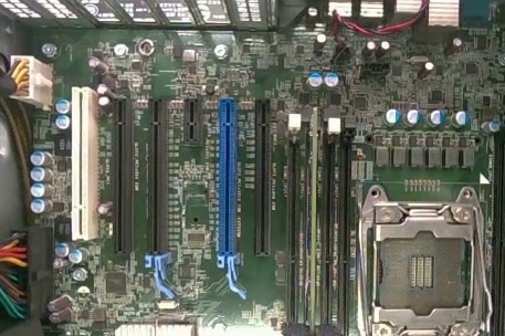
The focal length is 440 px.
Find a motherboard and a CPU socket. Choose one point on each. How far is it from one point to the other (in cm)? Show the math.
Motherboard: at (248, 185), depth ≈ 26.1 cm
CPU socket: at (422, 282), depth ≈ 26.3 cm
Gap in the image plane ≈ 12.0 cm
Depth gap = 26.3 − 26.1 = 0.2 cm
Total distance = √(gap in the image plane² + depth gap²) = √(12.0² + 0.2²) = 12.0 cm
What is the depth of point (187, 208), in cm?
26.0
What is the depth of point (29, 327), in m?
0.224
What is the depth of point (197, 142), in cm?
25.6
